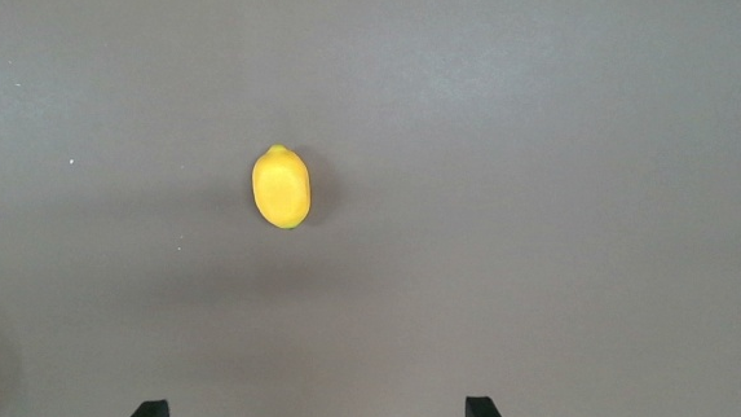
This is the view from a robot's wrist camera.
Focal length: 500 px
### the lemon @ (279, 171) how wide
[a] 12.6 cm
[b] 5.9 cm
b

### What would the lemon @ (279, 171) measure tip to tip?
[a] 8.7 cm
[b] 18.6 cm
a

